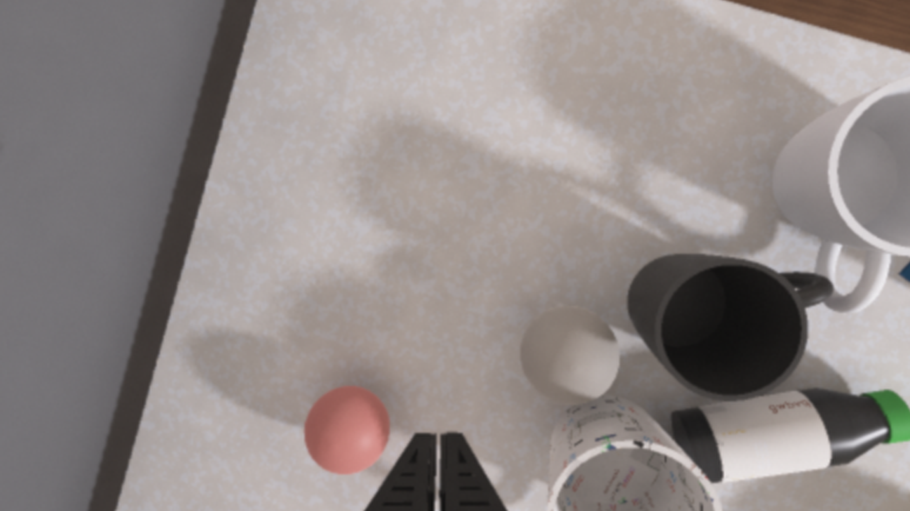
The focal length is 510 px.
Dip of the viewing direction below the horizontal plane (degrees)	81
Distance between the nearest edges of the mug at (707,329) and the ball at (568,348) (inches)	0.5
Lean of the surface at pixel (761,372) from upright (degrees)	1
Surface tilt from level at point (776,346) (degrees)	89
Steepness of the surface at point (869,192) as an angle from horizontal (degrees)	0
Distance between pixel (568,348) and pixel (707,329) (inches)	4.3
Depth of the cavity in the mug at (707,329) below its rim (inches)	3.3
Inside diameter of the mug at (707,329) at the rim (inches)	2.6
